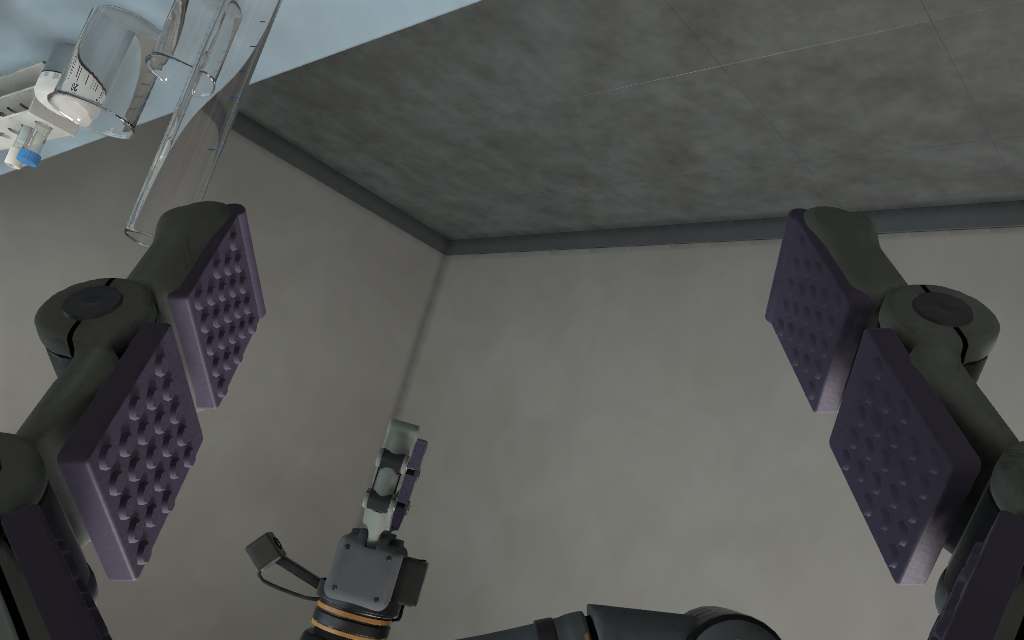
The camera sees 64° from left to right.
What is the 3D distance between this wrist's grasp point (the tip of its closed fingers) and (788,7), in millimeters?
1925

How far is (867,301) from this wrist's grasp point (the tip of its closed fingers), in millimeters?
55

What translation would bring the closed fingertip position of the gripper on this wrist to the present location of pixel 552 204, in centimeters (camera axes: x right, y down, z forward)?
(15.8, -44.7, 310.6)

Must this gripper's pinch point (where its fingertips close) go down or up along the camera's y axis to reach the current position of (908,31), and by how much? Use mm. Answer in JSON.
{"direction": "up", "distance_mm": 622}

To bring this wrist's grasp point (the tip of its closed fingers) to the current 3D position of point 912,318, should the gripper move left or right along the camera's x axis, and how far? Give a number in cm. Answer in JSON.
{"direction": "right", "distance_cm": 5.3}

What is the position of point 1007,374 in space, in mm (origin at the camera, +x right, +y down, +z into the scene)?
(1305, 144, 2178)

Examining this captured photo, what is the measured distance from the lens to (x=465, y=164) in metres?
3.110

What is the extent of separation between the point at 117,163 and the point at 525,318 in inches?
64.62

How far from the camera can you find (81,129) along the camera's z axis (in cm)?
108.3

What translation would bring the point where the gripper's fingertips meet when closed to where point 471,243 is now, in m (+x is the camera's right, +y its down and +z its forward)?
(-0.191, -0.353, 3.743)

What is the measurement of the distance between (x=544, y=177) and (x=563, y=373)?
757mm

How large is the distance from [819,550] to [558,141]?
4.871 feet

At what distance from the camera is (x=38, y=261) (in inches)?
107.69

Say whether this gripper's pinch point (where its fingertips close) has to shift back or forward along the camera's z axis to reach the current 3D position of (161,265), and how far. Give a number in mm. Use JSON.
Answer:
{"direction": "back", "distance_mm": 19}

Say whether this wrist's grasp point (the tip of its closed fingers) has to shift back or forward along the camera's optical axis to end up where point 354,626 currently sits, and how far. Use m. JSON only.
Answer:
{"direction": "forward", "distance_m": 0.504}

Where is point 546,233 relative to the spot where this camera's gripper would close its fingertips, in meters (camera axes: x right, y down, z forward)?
(0.148, -0.366, 3.423)

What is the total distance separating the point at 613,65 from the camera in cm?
222.9

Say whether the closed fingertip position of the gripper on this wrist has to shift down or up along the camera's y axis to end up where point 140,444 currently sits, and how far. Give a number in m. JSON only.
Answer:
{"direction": "down", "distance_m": 0.022}

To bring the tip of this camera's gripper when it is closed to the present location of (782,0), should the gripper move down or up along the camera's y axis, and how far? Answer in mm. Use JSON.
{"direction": "up", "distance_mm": 695}

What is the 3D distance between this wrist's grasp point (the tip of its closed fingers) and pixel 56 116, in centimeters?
94.5
